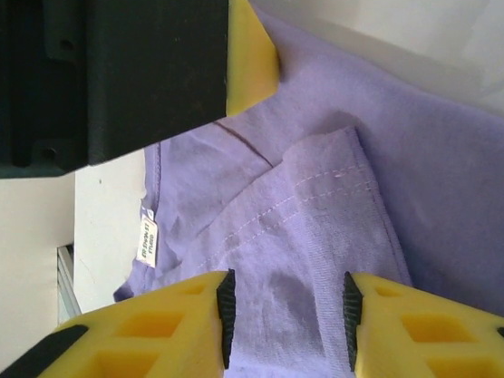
Suppose a sheet of paper hides the photo's left half. Would most of the cloth at [479, 191] be hidden?
no
If arms enter from the left and right edges of the photo and the nearer arm always does the grasp, should the right arm take the cloth at [479, 191]?
yes
